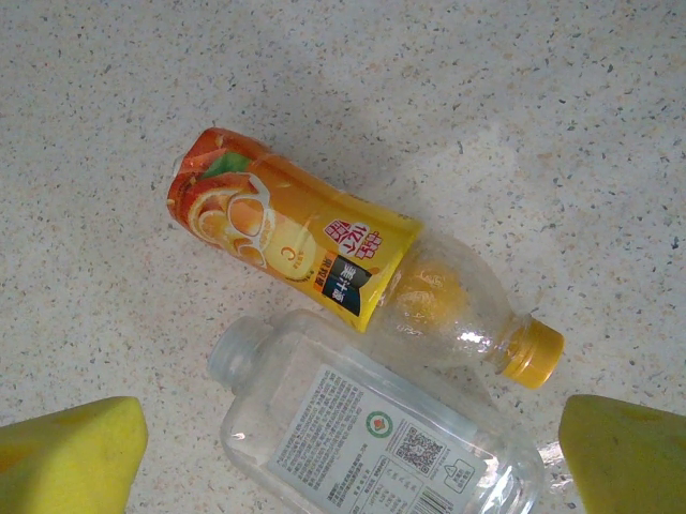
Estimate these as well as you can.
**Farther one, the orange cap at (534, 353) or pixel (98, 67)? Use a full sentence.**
Of the orange cap at (534, 353) and pixel (98, 67), the one farther from the camera is pixel (98, 67).

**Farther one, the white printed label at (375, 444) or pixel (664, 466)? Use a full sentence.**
Of the white printed label at (375, 444) and pixel (664, 466), the one farther from the camera is the white printed label at (375, 444).

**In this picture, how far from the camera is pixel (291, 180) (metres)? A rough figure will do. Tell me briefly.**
Pixel (291, 180) lies at roughly 0.20 metres from the camera.

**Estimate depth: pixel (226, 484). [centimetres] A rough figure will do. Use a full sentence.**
From the viewpoint of this photo, pixel (226, 484) is 26 centimetres away.

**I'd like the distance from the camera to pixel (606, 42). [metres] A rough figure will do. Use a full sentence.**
From the viewpoint of this photo, pixel (606, 42) is 0.22 metres away.

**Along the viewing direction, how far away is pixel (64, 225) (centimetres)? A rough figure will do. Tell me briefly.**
The distance from the camera to pixel (64, 225) is 30 centimetres.

